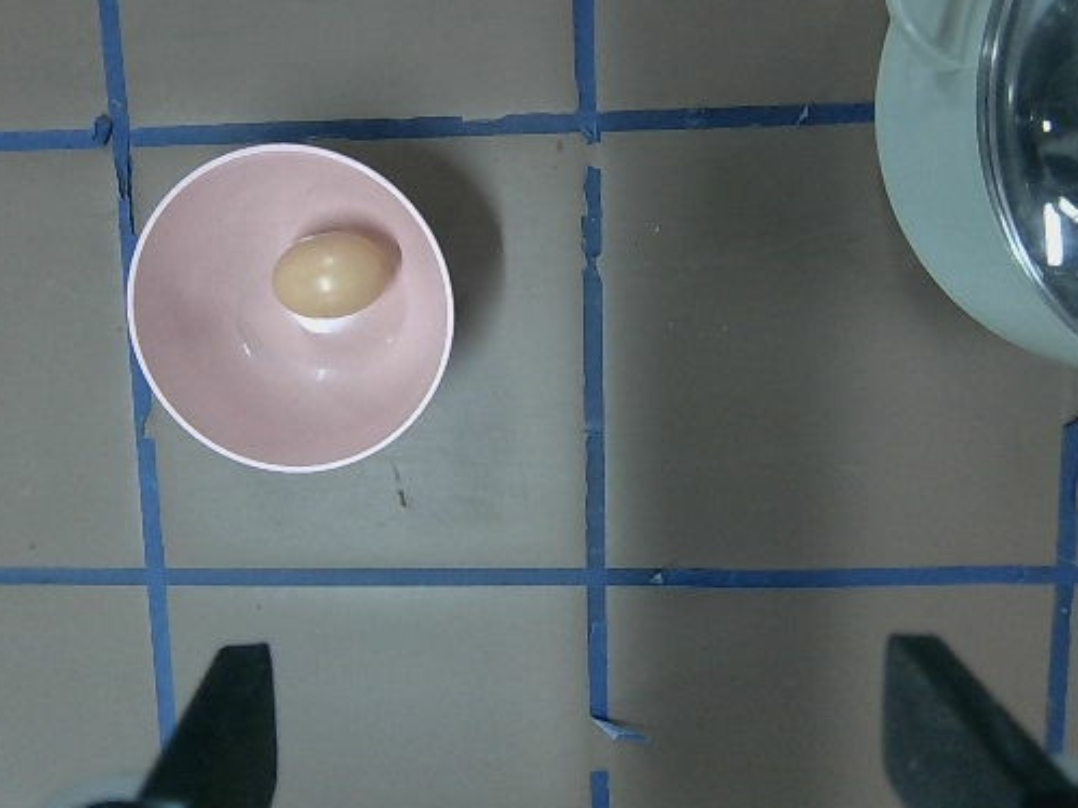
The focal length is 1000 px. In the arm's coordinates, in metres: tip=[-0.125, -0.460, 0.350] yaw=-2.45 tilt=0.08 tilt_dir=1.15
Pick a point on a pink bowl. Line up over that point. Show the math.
Pink bowl: pixel (279, 396)
Where the gripper would land: (570, 320)
Offset right in the picture: about -0.145 m
Offset up in the picture: about -0.034 m
Picture right, in the arm's axes = (cos(yaw), sin(yaw)) = (cos(-2.45), sin(-2.45)) = (-0.770, -0.638)
Picture up, in the arm's axes = (-sin(yaw), cos(yaw)) = (0.638, -0.770)
Move = offset right * picture right + offset up * picture up = -0.145 * (-0.770, -0.638) + (-0.034) * (0.638, -0.770) = (0.090, 0.119) m
New position = tip + move = (-0.125, -0.460) + (0.090, 0.119) = (-0.035, -0.341) m
Length of the move = sqrt(0.090^2 + 0.119^2) = 0.149 m
Lined up before moving (within 0.02 m)? 0.149 >= 0.02, so no
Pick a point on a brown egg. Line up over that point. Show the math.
Brown egg: pixel (331, 273)
Where the gripper would land: (570, 320)
Offset right in the picture: about -0.114 m
Offset up in the picture: about 0.029 m
Picture right, in the arm's axes = (cos(yaw), sin(yaw)) = (cos(-2.45), sin(-2.45)) = (-0.770, -0.638)
Picture up, in the arm's axes = (-sin(yaw), cos(yaw)) = (0.638, -0.770)
Move = offset right * picture right + offset up * picture up = -0.114 * (-0.770, -0.638) + 0.029 * (0.638, -0.770) = (0.106, 0.050) m
New position = tip + move = (-0.125, -0.460) + (0.106, 0.050) = (-0.019, -0.410) m
Length of the move = sqrt(0.106^2 + 0.050^2) = 0.117 m
Lined up before moving (within 0.02 m)? 0.117 >= 0.02, so no
